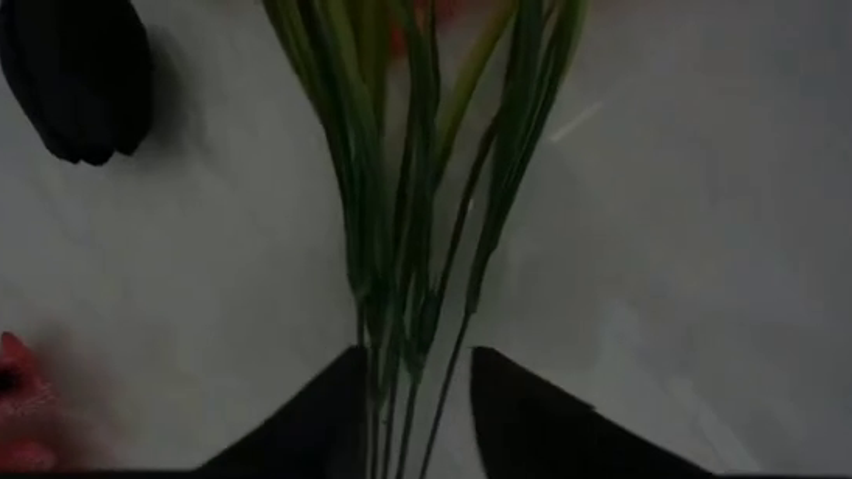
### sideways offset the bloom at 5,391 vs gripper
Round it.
12 centimeters left

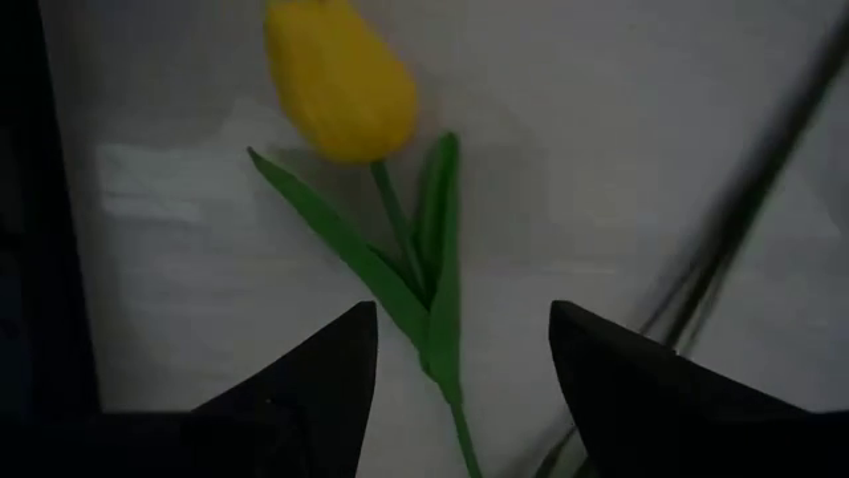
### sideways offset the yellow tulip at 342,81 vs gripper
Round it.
3 centimeters left

